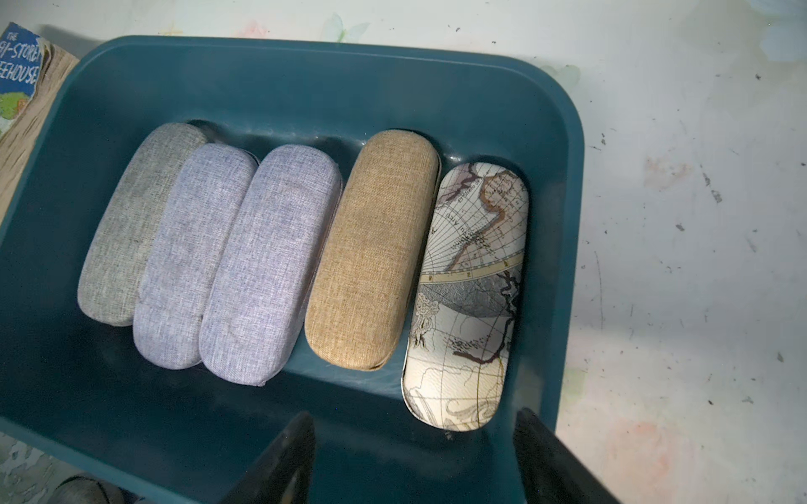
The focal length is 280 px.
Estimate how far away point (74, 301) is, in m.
0.22
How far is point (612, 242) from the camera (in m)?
0.20
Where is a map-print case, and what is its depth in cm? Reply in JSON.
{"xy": [467, 296], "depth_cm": 17.1}
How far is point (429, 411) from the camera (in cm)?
16.5
